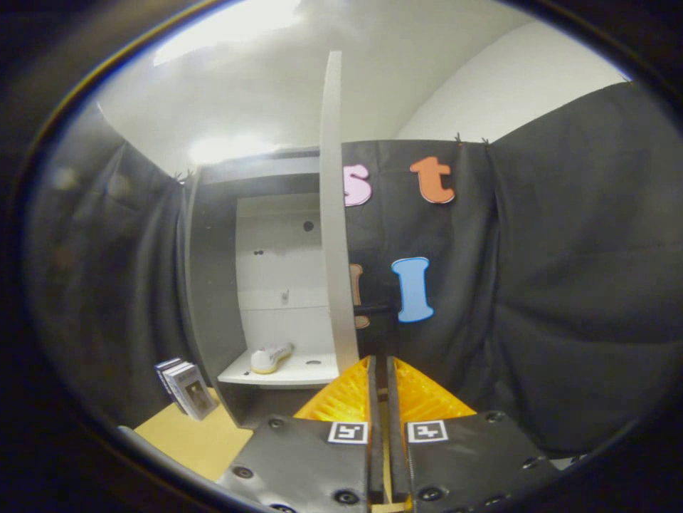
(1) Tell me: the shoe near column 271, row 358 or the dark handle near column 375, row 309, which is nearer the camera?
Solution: shoe
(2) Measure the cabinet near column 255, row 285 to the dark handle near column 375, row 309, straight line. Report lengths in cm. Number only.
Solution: 46.3
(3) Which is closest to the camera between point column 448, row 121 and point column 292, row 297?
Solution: point column 292, row 297
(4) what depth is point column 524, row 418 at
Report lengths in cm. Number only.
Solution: 51.7
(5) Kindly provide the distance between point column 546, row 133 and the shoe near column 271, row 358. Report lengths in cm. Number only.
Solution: 138.7
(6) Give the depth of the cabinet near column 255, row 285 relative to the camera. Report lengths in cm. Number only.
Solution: 71.5
